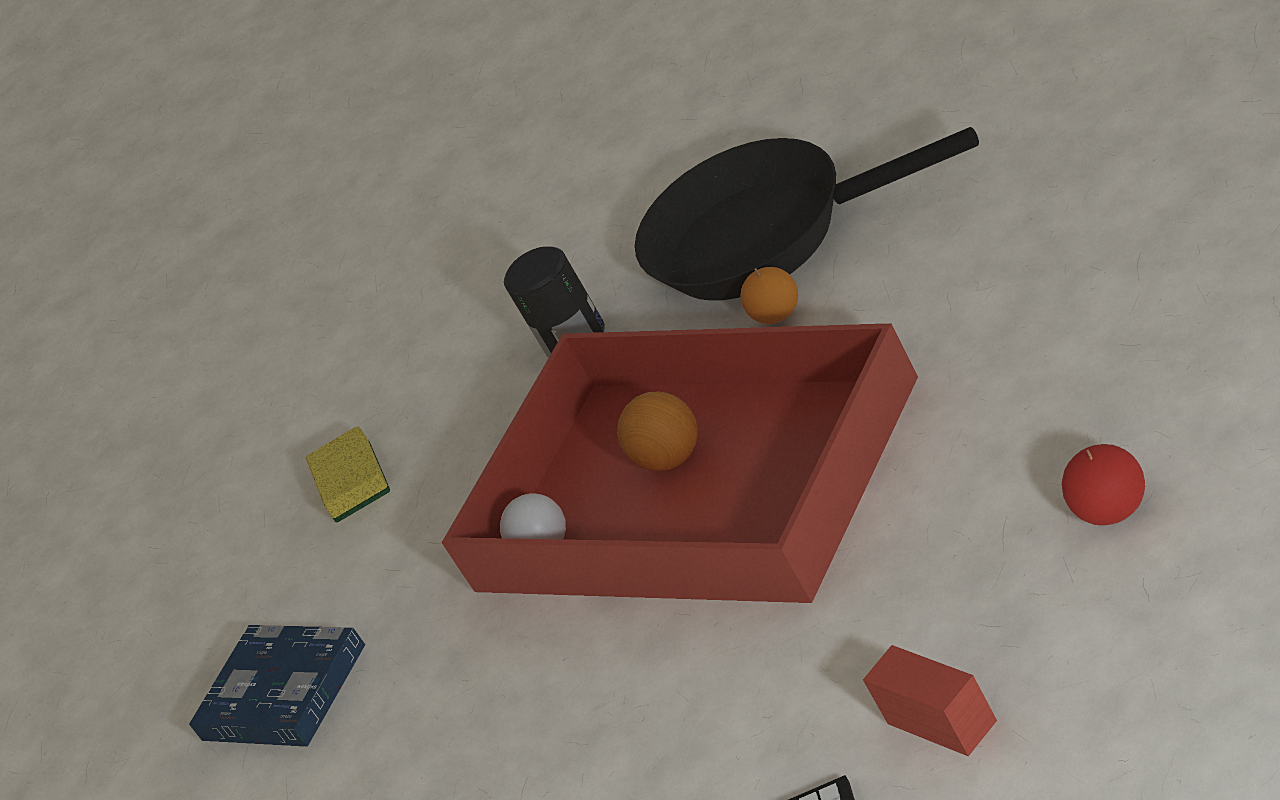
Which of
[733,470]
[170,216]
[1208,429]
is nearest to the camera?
[1208,429]

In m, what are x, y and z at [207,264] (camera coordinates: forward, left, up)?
(3.597, 0.549, 0.172)

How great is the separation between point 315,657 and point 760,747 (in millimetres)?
545

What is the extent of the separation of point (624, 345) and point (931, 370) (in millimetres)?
341

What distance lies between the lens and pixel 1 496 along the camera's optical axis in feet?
11.165

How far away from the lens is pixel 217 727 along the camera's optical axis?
112.69 inches

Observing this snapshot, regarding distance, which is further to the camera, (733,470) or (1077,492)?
(733,470)

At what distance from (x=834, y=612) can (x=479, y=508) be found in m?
0.432

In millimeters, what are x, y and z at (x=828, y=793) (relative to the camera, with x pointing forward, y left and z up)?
(2449, -163, -340)

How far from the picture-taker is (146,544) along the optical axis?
3.198 metres

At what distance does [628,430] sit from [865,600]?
0.348 meters

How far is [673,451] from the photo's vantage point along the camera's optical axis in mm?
2845

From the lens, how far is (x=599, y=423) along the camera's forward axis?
299.8 cm

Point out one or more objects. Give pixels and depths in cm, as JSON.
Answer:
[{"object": "box", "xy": [277, 685], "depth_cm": 286.4}, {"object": "block", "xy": [930, 700], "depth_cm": 241.5}]

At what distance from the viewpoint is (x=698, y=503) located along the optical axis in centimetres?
283.1

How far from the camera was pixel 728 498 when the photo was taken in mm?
2817

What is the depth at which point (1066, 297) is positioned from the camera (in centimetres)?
282.6

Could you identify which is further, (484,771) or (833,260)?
(833,260)
